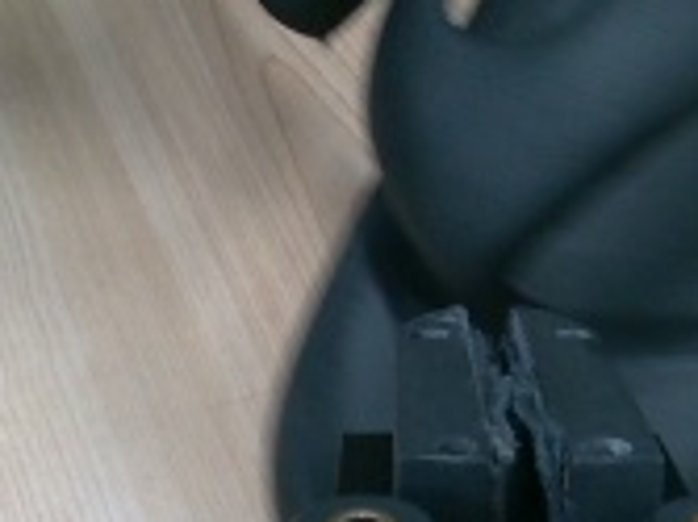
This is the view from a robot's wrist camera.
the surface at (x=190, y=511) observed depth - 7.0 in
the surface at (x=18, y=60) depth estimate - 11.0 in
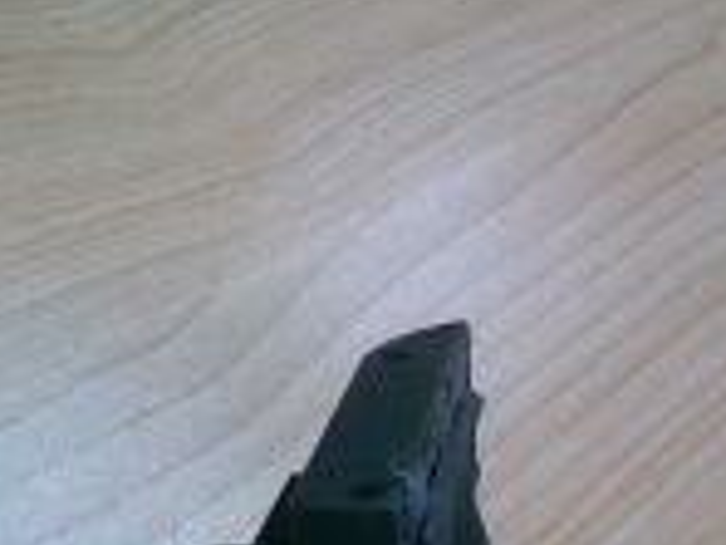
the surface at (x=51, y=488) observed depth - 6.4 in
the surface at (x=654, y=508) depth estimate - 7.7 in
